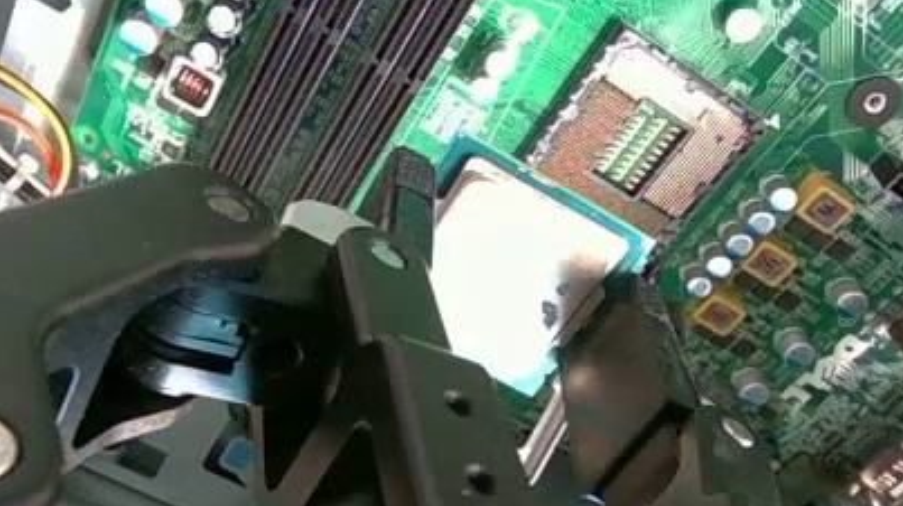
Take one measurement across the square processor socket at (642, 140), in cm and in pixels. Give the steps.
Physical span ≈ 4.1 cm
Endpoints: (571, 90), (709, 187)
Span in pixels = √((709 - 571)² + (187 - 90)²) = 169 px
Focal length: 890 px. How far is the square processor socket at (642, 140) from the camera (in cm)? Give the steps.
Distance from the camera = focal length · physical span / span in pixels = 890 · 4.1 / 169 = 21.6 cm
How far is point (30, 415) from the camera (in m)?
0.07
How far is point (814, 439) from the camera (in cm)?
25.9
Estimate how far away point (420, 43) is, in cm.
19.3
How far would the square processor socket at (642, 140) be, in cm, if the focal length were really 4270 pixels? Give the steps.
Distance from the camera = focal length · physical span / span in pixels = 4270 · 4.1 / 169 = 103.6 cm
